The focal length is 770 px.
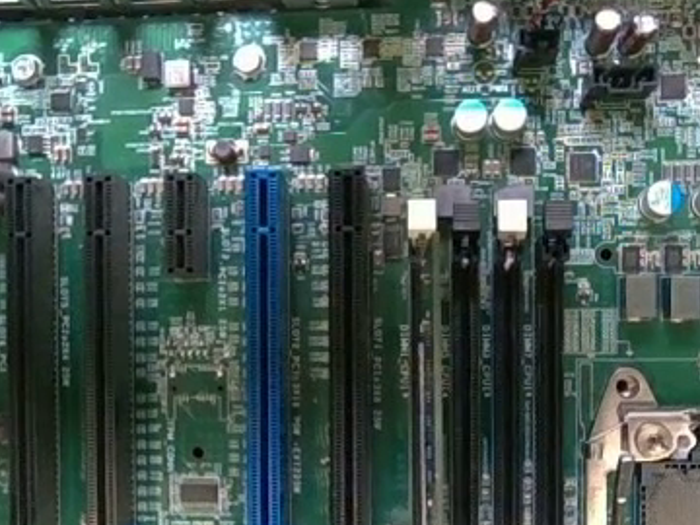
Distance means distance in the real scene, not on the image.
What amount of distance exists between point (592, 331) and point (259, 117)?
9.9cm

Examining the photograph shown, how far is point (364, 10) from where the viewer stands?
0.200 metres

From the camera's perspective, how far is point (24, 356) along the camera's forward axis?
0.192 m

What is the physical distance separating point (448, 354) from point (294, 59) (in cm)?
8.4

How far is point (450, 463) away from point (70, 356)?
10.1cm

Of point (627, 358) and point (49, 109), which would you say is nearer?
point (627, 358)

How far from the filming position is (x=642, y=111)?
0.190 m

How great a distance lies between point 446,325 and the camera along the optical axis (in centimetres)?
18.8

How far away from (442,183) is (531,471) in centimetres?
7.5

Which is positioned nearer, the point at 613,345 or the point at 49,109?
the point at 613,345

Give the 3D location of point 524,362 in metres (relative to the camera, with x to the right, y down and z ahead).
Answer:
(0.043, 0.025, 0.184)

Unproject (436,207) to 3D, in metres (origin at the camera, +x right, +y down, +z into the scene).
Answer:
(0.021, -0.013, 0.188)

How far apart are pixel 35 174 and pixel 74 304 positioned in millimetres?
35

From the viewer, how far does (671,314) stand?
0.179 metres

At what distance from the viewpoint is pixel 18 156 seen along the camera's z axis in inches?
8.13

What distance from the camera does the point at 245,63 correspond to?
0.201 m

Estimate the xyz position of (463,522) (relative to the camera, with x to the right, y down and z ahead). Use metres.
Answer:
(0.028, 0.064, 0.182)

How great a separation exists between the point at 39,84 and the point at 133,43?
0.027 metres

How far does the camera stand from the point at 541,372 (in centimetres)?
18.3

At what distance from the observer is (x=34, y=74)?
206 mm
